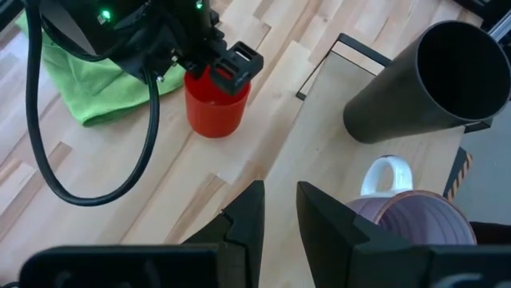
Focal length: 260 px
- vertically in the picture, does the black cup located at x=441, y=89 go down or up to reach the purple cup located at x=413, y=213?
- down
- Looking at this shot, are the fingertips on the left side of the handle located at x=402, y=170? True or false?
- true
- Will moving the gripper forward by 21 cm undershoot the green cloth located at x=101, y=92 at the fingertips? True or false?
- true
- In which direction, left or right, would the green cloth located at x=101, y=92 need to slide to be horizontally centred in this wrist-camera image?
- right
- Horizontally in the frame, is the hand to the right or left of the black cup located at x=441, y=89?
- left
